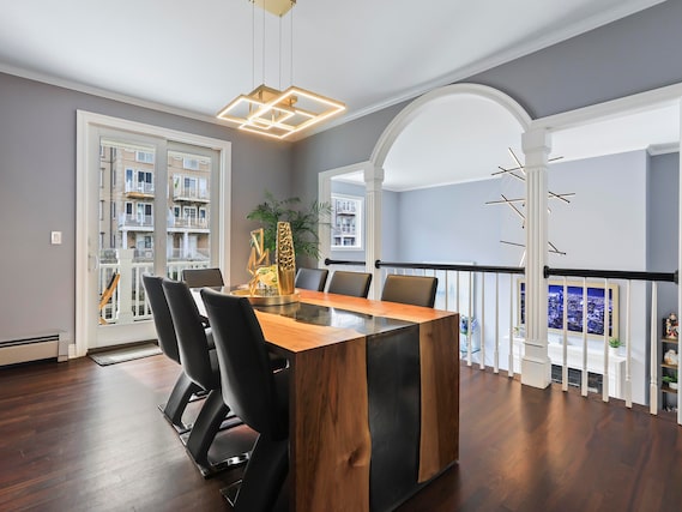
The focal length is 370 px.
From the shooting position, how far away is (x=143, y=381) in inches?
116

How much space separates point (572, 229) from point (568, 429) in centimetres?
486

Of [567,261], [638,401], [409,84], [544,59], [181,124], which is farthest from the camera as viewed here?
[567,261]

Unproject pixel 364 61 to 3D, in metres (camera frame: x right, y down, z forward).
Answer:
(0.20, -1.64, 3.12)

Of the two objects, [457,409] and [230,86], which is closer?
[457,409]

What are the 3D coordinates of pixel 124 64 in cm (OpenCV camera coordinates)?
(-185, -163, 313)

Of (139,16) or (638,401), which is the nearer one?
(139,16)

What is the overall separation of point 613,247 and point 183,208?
614cm

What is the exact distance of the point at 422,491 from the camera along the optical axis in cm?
166

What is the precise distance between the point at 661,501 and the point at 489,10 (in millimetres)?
2818

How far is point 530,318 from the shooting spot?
2.90 meters

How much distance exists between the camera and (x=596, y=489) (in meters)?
1.68

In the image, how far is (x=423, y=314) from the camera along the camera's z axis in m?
1.90

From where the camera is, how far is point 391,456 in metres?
1.54

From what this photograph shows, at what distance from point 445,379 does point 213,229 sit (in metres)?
3.57

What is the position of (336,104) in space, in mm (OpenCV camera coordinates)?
(-32, -950, 2332)

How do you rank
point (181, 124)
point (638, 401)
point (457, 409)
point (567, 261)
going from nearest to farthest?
point (457, 409)
point (181, 124)
point (638, 401)
point (567, 261)

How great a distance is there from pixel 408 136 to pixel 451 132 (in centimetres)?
55

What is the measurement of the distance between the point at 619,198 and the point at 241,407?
6.37 metres

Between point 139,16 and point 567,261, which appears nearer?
point 139,16

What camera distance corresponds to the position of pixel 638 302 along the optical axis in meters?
5.32

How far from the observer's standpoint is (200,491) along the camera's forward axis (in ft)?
5.32

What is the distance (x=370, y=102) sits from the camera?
13.0 ft
